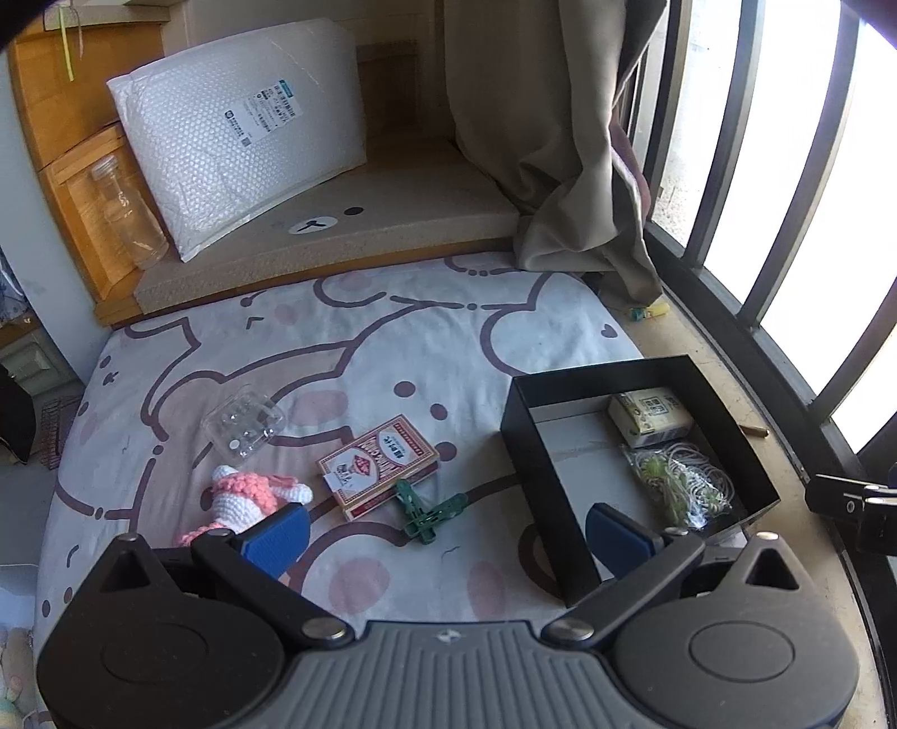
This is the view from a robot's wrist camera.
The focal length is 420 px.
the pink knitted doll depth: 286 mm
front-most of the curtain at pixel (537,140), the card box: The card box
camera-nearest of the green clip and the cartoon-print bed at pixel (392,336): The green clip
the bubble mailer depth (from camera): 464 mm
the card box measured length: 87 mm
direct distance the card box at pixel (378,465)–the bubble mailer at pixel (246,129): 534 mm
